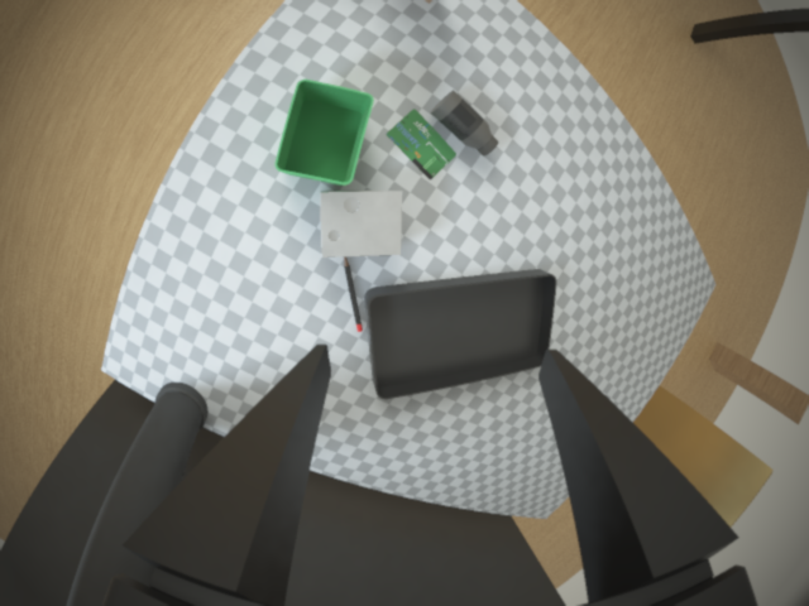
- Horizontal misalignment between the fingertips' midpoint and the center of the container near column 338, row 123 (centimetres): 13 cm
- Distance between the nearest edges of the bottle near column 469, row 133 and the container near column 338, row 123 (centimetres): 8 cm
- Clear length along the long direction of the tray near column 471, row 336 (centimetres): 29 cm
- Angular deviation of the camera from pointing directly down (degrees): 24 deg
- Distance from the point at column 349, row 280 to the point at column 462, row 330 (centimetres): 19 cm
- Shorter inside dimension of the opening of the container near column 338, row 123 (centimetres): 8 cm
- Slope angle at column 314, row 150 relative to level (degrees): 0 deg
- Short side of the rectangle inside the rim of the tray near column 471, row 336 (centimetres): 16 cm
